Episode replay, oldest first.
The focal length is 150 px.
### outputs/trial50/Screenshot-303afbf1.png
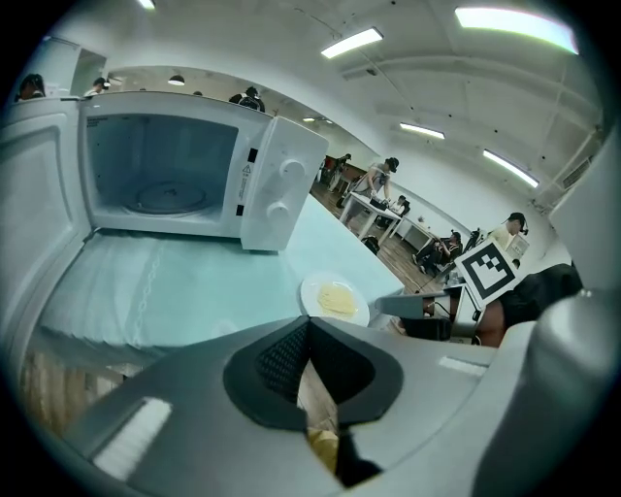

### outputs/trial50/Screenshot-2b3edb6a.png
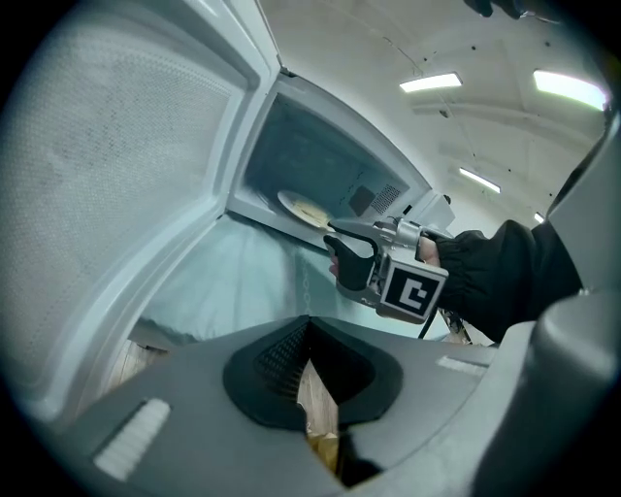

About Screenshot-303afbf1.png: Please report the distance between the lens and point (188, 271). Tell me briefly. About 20.1 centimeters from the camera.
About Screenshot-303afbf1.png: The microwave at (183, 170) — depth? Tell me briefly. Around 30.9 centimeters.
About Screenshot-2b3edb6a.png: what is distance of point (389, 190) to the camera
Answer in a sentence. Its depth is about 28.5 centimeters.
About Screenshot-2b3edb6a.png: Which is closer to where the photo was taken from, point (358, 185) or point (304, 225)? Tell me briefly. Closer: point (304, 225)
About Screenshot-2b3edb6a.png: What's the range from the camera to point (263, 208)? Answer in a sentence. Its depth is about 25.3 centimeters.
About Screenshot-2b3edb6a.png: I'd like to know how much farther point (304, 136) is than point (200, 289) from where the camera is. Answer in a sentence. I'd say 21.3 centimeters.
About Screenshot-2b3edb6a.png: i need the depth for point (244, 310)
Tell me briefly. 15.1 centimeters from the camera.
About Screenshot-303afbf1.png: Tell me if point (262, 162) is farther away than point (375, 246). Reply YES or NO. NO
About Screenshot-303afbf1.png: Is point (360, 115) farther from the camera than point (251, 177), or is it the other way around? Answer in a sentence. Point (360, 115) sits farther back.
